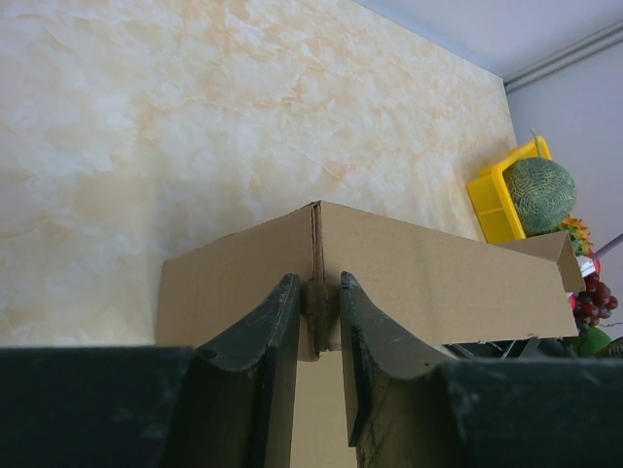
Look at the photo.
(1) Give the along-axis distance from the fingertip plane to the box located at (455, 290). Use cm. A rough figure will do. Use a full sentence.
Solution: Along the gripper's pointing direction, the box located at (455, 290) lies ahead of the fingertips by 3 centimetres.
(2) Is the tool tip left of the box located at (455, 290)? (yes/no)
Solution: yes
